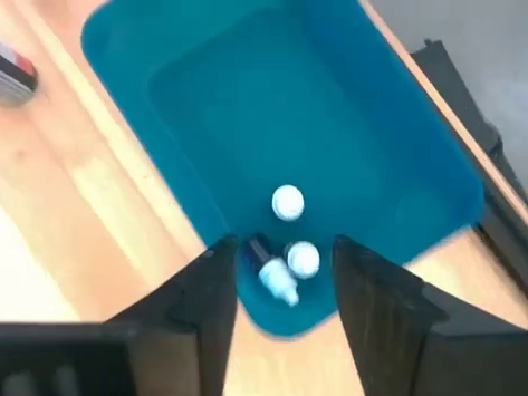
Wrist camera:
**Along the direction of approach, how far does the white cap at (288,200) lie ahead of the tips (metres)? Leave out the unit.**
0.093

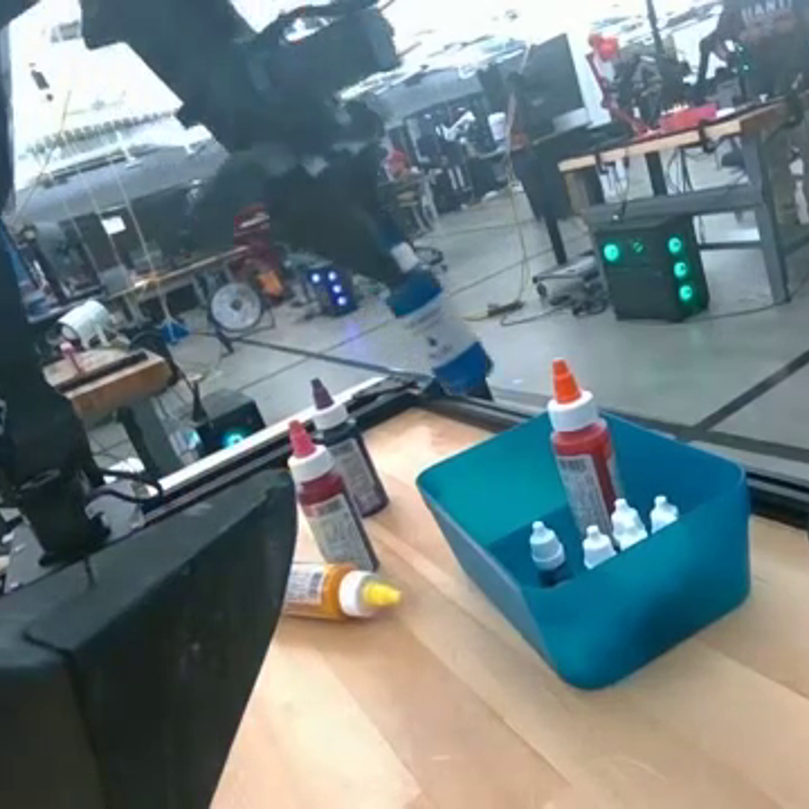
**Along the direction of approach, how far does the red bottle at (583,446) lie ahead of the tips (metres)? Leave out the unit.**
0.258

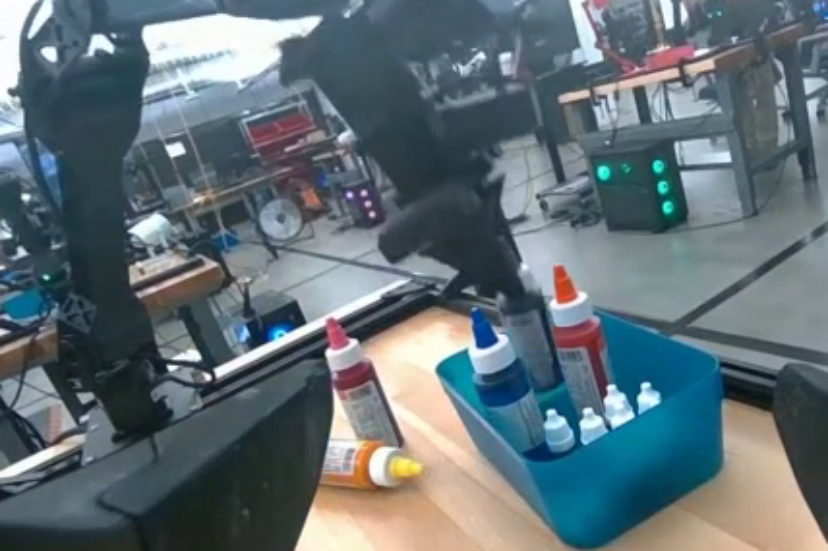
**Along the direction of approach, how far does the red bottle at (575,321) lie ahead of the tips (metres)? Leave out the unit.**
0.261

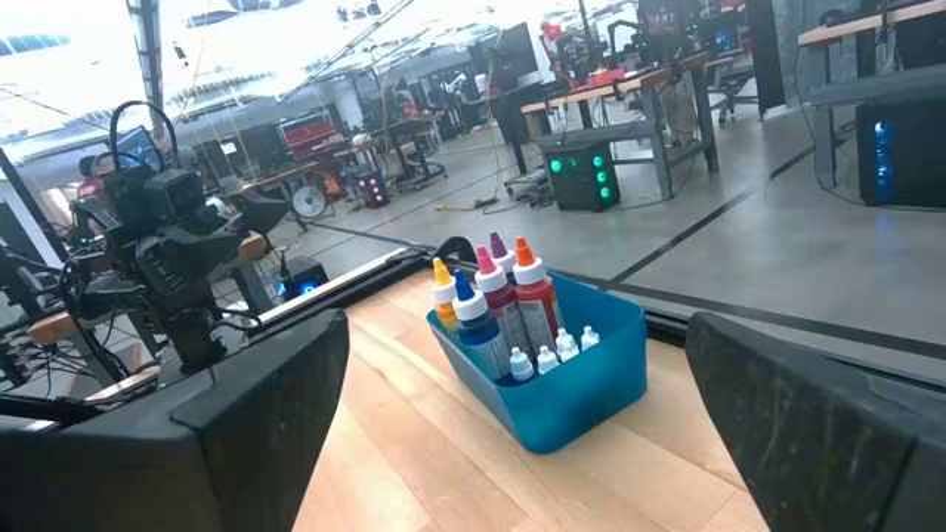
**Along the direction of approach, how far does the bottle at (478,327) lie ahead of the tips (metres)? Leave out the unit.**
0.240

